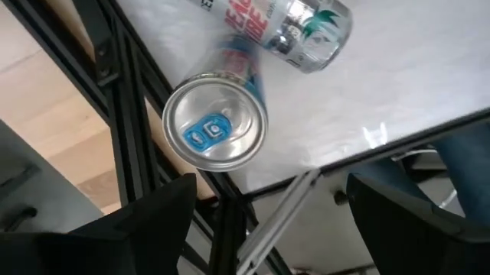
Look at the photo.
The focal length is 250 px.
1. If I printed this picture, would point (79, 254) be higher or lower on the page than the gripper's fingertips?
In the picture, point (79, 254) appears lower than the gripper's fingertips.
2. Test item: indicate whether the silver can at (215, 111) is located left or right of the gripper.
For the silver can at (215, 111), it's left.
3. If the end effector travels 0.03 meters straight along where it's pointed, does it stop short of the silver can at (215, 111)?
No
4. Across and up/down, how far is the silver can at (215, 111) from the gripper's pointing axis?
Shift 0.025 meters to the left and 0.028 meters up.
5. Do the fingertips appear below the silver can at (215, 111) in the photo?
Yes.
